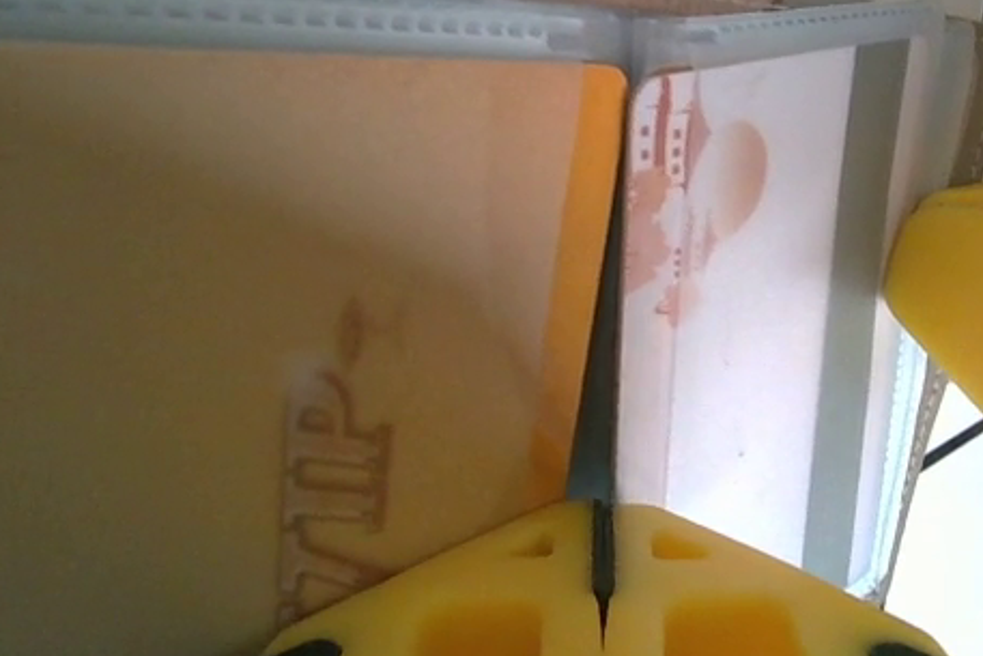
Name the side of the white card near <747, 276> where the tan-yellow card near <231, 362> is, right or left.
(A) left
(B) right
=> (A) left
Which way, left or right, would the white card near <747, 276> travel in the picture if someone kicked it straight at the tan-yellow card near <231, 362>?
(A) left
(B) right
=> (A) left
